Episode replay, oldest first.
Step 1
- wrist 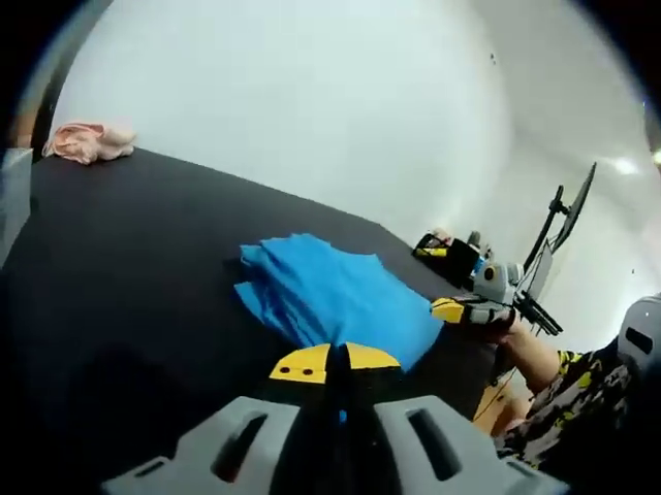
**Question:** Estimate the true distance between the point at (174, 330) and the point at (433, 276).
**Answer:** It's about 0.642 meters.

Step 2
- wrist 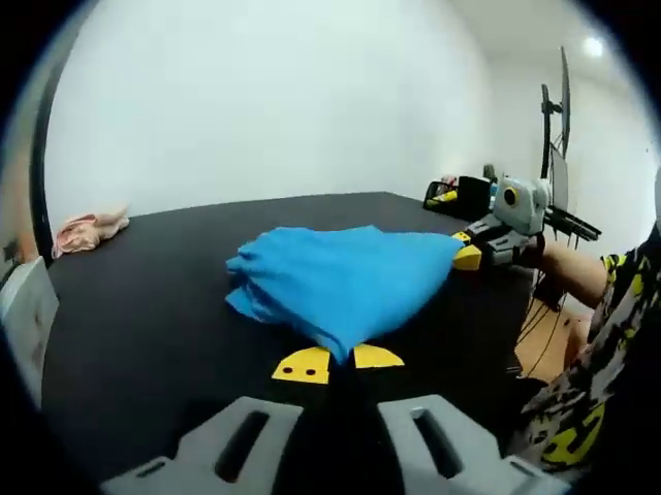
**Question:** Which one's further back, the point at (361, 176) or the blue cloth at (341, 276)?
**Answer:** The point at (361, 176) is more distant.

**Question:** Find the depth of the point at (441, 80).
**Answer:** Close to 0.907 meters.

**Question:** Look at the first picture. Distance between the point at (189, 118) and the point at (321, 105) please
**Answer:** Somewhere around 0.374 meters.

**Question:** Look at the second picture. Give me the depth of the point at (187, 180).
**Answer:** About 0.481 meters.

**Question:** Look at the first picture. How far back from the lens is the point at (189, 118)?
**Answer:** It's about 0.374 meters away.

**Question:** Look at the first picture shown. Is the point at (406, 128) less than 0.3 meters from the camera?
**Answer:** no

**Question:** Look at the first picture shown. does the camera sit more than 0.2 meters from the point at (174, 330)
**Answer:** no

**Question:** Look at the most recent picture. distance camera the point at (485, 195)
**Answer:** It's about 0.581 meters away.

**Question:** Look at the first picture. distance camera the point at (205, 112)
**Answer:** It's roughly 0.391 meters from the lens.

